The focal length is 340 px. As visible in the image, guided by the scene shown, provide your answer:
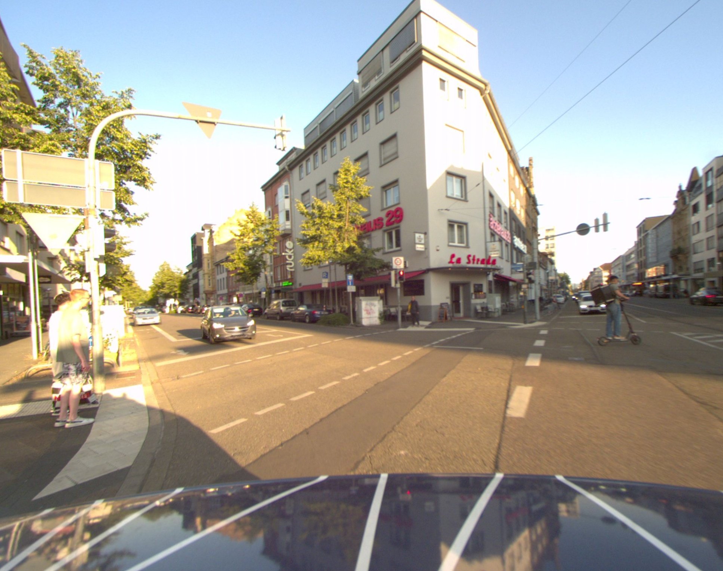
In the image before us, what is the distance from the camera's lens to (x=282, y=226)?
128 feet

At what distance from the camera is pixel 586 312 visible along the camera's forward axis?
886cm

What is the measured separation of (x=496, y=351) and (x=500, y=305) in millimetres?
17406

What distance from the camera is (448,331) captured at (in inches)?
608

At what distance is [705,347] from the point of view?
26.2 feet

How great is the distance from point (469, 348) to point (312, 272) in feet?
84.8

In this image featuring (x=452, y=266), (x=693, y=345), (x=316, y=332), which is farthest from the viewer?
(x=452, y=266)

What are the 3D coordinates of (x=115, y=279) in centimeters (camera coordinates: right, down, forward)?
(-1328, -29, 1957)

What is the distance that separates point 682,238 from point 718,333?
6981 centimetres

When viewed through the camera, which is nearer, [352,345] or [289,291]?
[352,345]

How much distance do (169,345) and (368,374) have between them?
11.1 metres

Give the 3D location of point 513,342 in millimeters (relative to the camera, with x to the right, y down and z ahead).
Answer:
(4809, 1804, 10335)

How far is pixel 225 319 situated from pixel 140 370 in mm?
6922

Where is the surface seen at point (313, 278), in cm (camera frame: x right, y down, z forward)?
(-457, -70, 3383)

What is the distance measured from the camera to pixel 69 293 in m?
42.0

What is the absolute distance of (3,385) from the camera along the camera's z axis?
802 cm

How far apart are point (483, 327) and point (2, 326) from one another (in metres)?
24.7

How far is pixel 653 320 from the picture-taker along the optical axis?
16189 millimetres

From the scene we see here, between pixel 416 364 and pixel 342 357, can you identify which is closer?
pixel 416 364

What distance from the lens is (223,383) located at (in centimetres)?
740

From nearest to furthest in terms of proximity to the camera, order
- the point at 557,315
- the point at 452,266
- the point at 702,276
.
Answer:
the point at 452,266, the point at 557,315, the point at 702,276

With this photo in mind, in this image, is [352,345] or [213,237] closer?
[352,345]

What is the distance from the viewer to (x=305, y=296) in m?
35.5
